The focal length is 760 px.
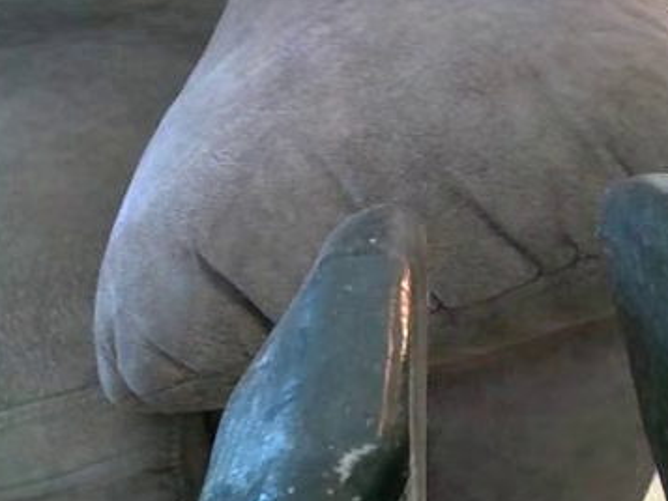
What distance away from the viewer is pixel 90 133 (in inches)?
18.44

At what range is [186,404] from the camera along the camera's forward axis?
0.977 feet

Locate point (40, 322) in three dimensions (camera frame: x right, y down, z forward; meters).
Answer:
(-0.137, 0.033, 0.373)

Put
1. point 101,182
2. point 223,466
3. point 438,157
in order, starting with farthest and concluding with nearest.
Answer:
point 101,182, point 438,157, point 223,466

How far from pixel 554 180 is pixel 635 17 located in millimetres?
95

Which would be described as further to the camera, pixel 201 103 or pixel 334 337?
pixel 201 103

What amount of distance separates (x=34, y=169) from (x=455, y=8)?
268mm

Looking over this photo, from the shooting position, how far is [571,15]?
27.0 centimetres

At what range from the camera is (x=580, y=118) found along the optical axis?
0.768ft

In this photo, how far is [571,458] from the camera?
0.339 m

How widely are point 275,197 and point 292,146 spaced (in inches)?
0.74

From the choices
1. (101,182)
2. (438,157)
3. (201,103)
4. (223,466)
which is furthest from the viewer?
(101,182)

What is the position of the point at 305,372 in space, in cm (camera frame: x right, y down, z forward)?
(-0.2, 1.0, 6.3)

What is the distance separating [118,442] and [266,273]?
140 millimetres

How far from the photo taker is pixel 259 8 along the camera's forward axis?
0.390 metres

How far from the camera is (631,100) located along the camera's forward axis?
237 mm

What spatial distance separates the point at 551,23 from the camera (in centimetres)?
26.5

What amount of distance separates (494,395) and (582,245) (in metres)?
0.112

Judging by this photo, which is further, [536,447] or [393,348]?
[536,447]

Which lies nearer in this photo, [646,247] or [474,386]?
[646,247]

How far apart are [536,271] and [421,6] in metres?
0.120

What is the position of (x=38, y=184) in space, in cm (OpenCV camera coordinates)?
(-15.9, -3.7, 43.1)

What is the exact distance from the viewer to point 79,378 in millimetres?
356
